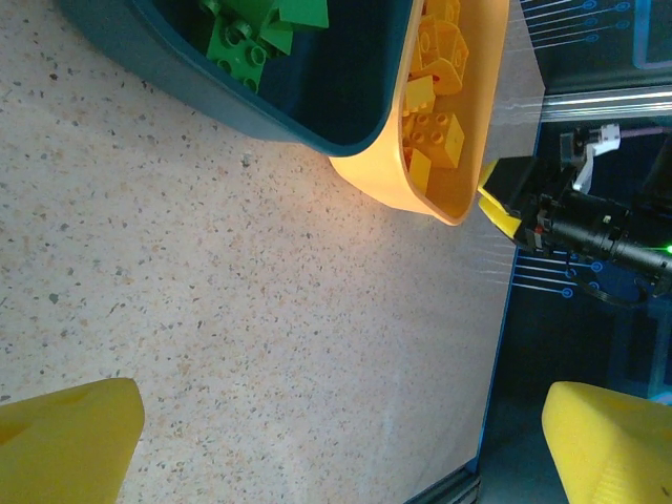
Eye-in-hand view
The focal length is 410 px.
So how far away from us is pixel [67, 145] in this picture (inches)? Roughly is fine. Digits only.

6

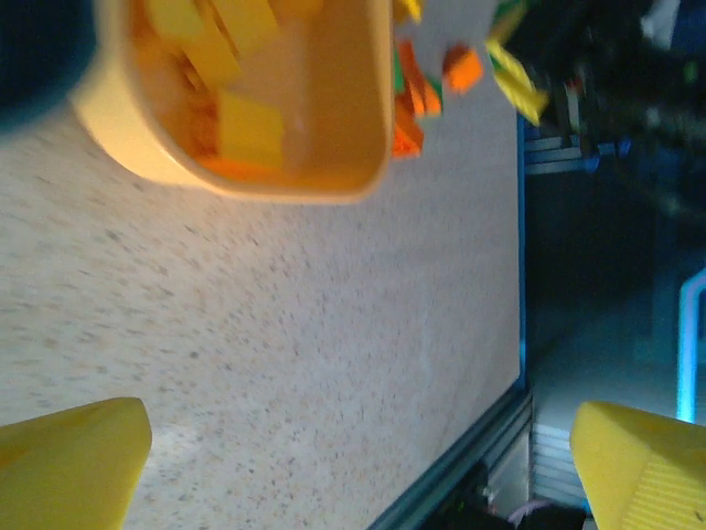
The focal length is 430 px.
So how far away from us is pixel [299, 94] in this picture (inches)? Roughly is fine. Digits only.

11

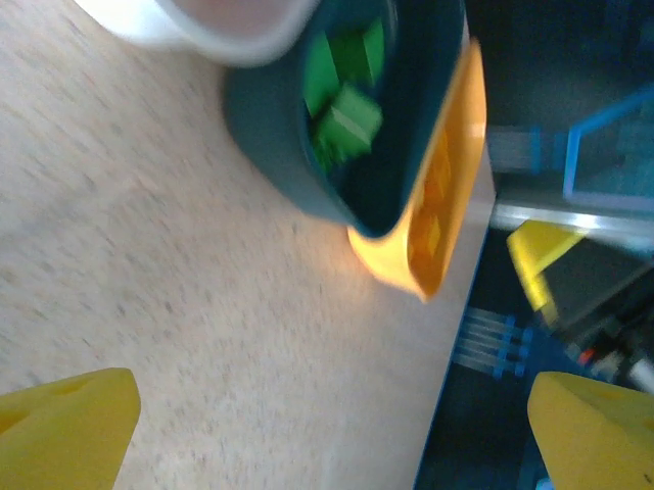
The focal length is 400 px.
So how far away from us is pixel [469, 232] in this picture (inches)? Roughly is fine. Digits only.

31

